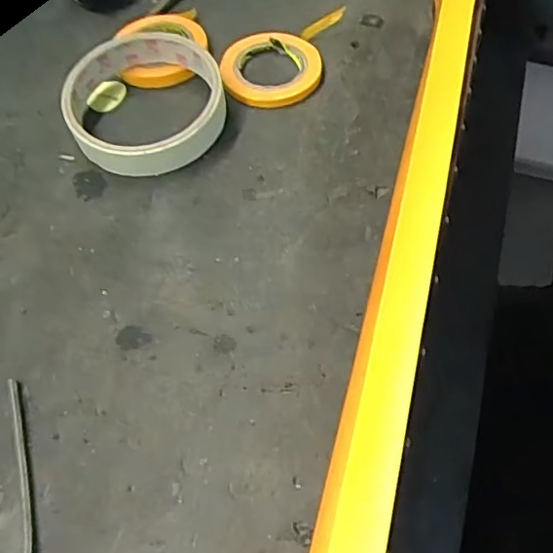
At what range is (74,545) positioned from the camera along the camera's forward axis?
21.5cm

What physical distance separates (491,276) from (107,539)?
20.3cm

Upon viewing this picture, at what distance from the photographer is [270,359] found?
0.251 m

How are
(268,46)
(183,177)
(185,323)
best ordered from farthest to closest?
(268,46)
(183,177)
(185,323)

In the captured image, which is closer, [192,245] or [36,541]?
[36,541]

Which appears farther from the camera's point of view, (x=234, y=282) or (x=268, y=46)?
(x=268, y=46)

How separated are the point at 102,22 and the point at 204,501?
317mm

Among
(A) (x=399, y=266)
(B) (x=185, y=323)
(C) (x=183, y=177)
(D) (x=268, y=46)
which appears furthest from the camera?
(D) (x=268, y=46)

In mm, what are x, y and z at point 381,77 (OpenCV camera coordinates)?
(62, -118, 347)

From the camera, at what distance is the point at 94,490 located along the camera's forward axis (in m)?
0.225

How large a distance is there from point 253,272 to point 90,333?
0.258 feet

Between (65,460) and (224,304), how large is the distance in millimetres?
91

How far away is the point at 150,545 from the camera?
0.699ft

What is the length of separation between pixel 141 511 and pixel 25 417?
6.4 centimetres

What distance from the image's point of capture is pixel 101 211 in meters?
0.297

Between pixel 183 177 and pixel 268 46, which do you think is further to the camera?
pixel 268 46

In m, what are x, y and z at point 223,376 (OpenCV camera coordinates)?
(-0.022, 0.042, 0.247)

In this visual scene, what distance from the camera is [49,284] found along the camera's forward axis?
10.81 inches

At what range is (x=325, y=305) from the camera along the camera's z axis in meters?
0.264

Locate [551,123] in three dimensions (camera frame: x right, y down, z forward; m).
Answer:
(0.411, -0.229, 0.875)

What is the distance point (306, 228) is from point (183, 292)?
6.7 cm

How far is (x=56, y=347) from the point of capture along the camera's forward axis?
10.12 inches

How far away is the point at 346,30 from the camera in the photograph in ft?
1.163
